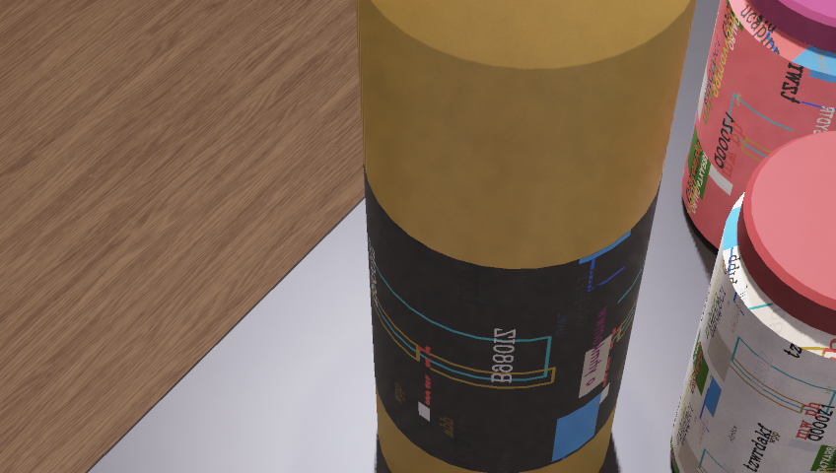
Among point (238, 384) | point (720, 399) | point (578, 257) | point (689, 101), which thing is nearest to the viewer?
point (578, 257)

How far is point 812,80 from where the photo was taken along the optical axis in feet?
1.618

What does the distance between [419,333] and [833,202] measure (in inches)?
5.07

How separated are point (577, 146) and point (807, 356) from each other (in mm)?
109

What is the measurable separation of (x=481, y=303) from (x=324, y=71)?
1493 millimetres

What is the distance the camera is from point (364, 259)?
1.935ft

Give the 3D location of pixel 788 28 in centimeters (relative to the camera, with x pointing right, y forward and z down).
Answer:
(12.7, 48.9, -7.1)

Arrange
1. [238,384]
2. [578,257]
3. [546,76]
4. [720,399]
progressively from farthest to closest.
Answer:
1. [238,384]
2. [720,399]
3. [578,257]
4. [546,76]

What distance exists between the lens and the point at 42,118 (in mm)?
1824

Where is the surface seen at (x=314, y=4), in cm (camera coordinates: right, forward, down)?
(-14.1, 195.4, -31.8)

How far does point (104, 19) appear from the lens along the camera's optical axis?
1.938m

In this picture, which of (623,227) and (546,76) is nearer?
(546,76)

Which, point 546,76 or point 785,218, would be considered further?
point 785,218

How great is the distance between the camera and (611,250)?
1.313 feet

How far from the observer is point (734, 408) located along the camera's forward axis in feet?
1.491

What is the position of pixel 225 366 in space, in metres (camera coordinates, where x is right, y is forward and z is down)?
(-0.075, 0.558, 0.051)

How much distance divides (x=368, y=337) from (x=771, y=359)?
18.9cm

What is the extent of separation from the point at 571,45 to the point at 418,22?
0.120ft

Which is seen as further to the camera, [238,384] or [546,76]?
[238,384]

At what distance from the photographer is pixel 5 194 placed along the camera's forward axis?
1746 millimetres

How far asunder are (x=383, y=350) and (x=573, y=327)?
7.5 cm

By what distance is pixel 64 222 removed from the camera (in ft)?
5.638

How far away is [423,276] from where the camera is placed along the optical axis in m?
0.410
